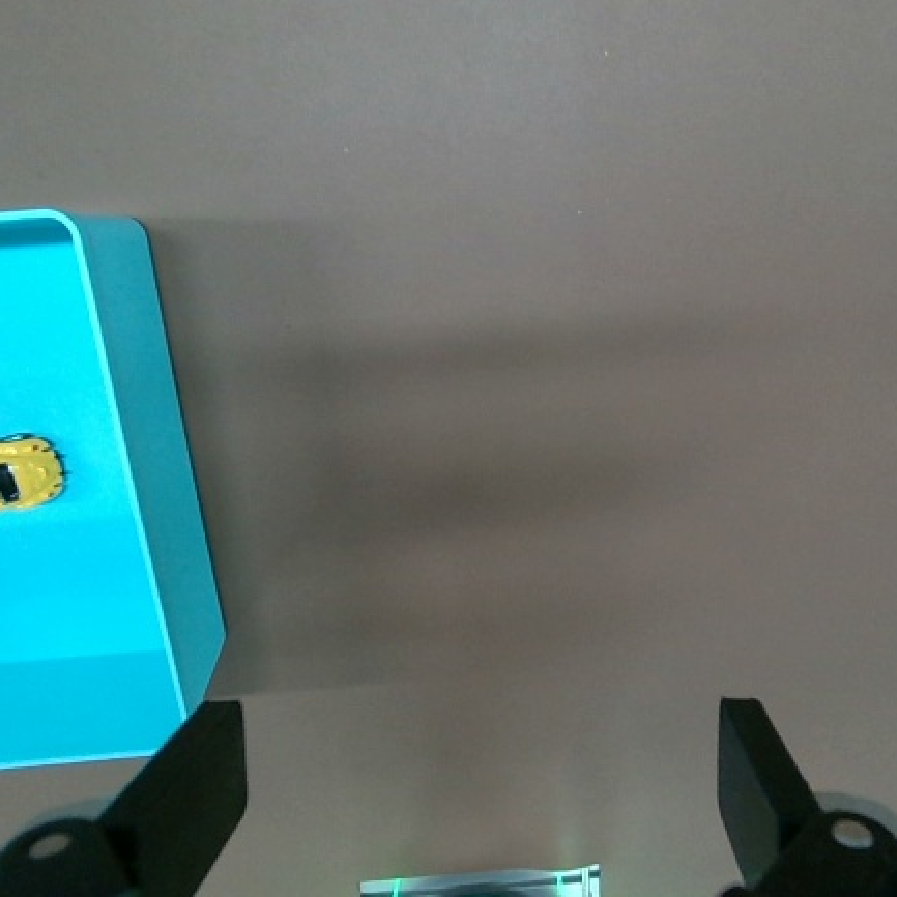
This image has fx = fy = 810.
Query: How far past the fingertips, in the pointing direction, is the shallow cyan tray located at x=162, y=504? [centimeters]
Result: 29.9 centimeters
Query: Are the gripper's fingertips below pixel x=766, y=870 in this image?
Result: no
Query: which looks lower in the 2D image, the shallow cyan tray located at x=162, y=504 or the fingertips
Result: the fingertips
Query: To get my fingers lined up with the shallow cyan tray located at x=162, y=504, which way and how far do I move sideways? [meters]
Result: 0.206 meters left
